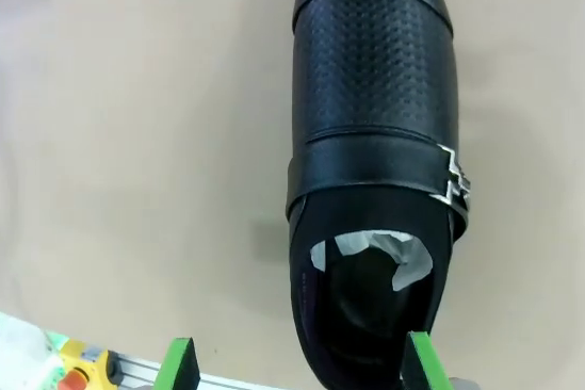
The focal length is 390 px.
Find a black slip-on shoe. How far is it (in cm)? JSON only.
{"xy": [376, 109], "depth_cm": 14.5}
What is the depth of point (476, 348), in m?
0.261
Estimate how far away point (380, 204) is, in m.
0.141
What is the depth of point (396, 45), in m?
0.145
